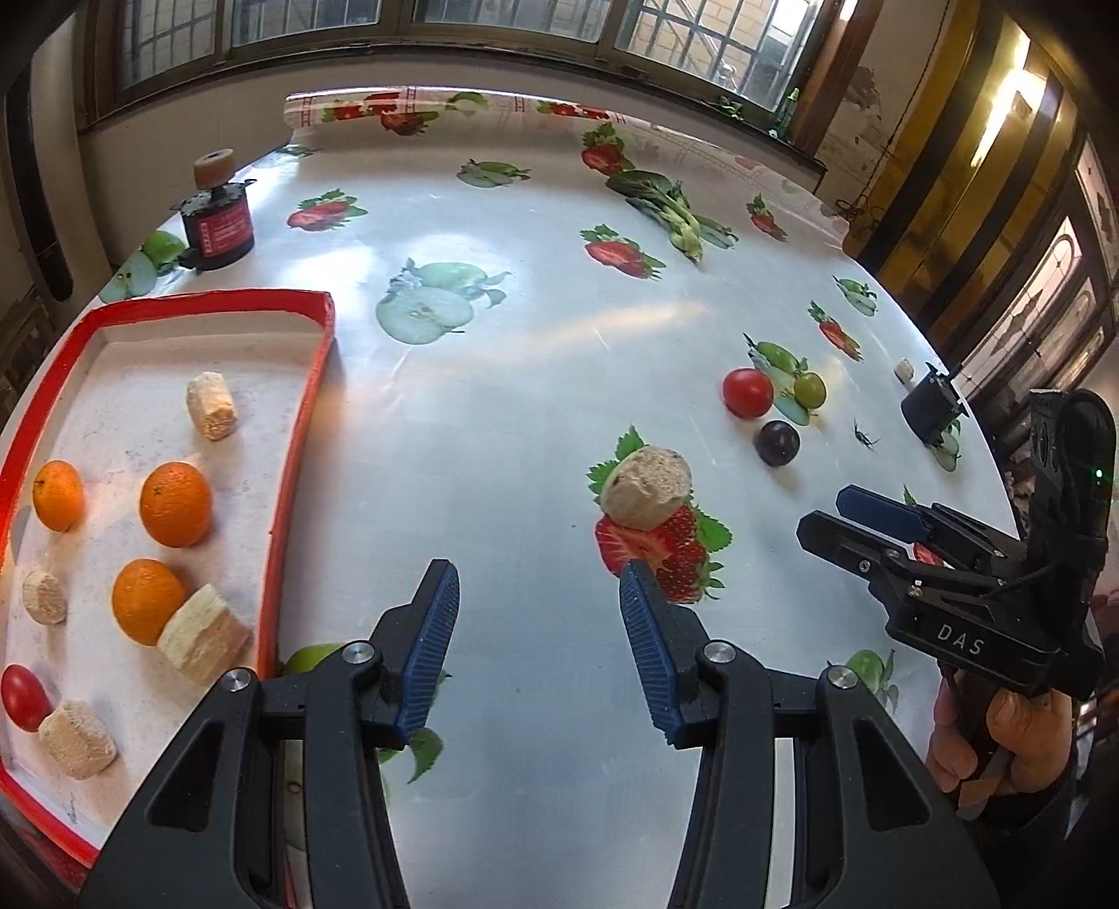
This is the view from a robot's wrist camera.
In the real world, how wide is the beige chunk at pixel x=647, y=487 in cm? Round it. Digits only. 4
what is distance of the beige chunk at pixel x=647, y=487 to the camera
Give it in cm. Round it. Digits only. 18
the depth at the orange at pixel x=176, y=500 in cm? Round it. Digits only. 12
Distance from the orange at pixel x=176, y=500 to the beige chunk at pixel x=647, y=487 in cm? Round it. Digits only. 20
